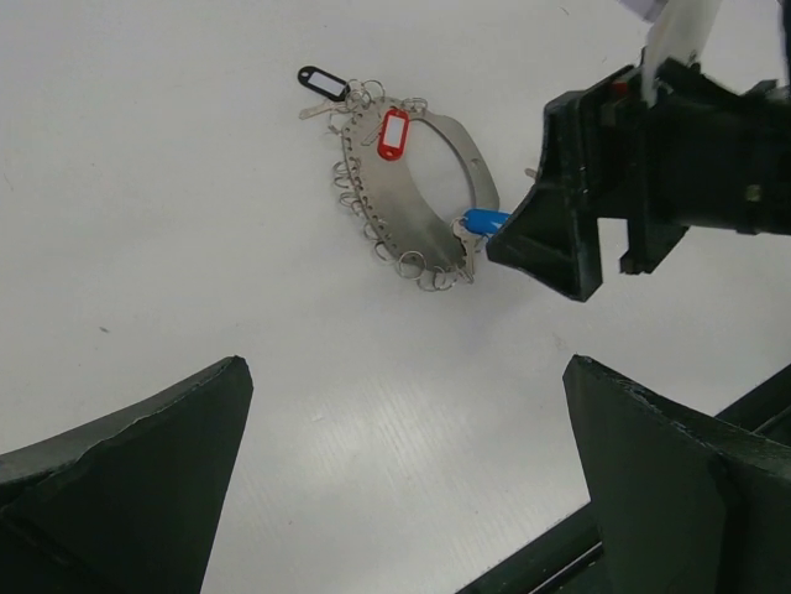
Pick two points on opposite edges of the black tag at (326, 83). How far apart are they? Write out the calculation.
True span ≈ 4.7 cm
Edges: (299, 71), (347, 94)
Apparent span = √((347 − 299)² + (94 − 71)²) = 53 px
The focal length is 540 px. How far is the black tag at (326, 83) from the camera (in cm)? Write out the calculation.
Distance from the camera = focal length × true span ÷ apparent span = 540 × 4.7 ÷ 53 = 47.9 cm
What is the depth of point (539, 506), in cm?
39.8
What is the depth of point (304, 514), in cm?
36.3
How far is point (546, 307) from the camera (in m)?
0.45
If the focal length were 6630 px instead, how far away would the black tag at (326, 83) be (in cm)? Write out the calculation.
Distance from the camera = focal length × true span ÷ apparent span = 6630 × 4.7 ÷ 53 = 587.9 cm
